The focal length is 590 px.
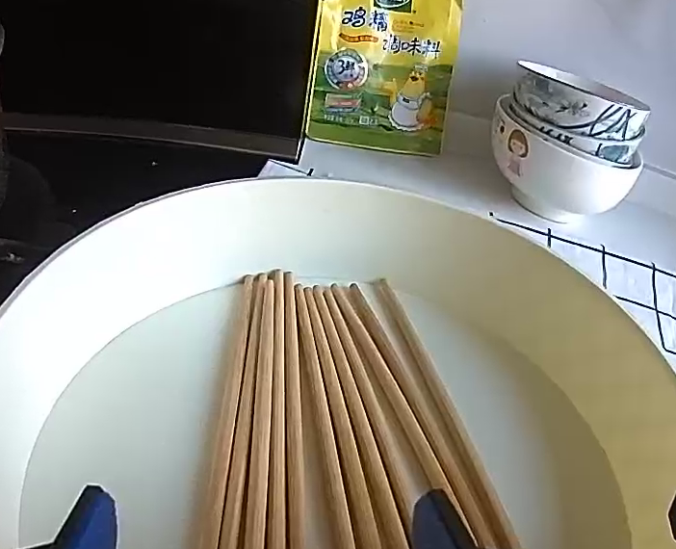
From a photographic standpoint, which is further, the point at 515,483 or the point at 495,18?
the point at 495,18

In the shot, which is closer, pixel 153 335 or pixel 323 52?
pixel 153 335

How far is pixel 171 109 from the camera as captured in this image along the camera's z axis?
47.6cm

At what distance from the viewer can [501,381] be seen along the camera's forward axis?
0.28 metres

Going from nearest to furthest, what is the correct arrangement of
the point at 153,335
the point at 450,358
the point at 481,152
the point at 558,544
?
the point at 558,544, the point at 153,335, the point at 450,358, the point at 481,152

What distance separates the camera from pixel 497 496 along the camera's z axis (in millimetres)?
226

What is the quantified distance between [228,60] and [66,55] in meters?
0.14

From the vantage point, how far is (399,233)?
30.8 centimetres

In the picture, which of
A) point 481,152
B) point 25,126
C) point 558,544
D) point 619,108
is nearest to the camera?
point 558,544

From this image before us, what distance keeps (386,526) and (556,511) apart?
0.270ft

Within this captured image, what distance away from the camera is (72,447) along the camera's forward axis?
0.21 meters

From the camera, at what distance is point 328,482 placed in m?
0.22

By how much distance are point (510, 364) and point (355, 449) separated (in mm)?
108

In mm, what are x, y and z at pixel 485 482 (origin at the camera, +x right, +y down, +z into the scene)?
(63, 84, 230)

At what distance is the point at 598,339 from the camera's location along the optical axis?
0.884ft

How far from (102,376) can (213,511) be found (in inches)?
3.33

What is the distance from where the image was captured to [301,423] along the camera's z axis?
9.38 inches

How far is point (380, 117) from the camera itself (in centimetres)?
51.1

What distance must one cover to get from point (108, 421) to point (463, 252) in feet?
0.63

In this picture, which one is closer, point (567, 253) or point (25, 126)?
point (567, 253)

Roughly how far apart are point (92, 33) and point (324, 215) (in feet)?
0.95

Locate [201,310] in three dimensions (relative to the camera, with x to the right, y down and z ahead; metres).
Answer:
(-0.067, 0.017, 0.285)

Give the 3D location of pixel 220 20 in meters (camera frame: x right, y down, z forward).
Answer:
(-0.087, -0.202, 0.429)
